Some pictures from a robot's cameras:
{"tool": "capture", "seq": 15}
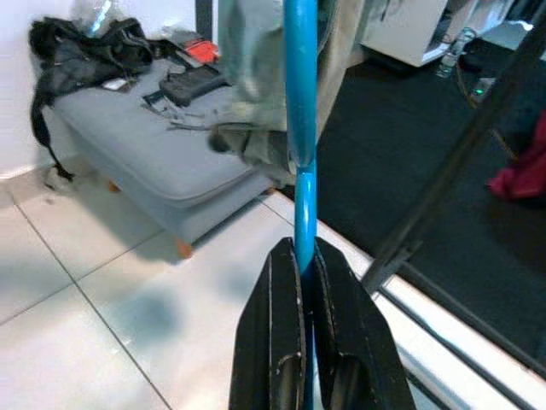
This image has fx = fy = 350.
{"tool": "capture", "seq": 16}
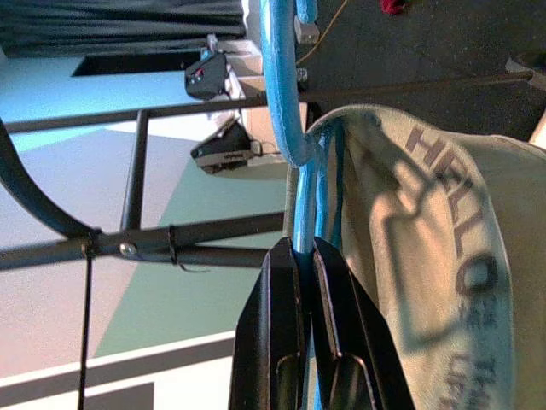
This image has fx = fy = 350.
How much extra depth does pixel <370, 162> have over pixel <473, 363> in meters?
0.038 meters
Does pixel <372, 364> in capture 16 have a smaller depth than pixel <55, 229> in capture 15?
yes
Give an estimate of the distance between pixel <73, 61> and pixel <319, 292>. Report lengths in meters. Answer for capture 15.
0.892 meters
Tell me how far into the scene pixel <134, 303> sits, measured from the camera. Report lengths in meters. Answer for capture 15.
0.805 meters
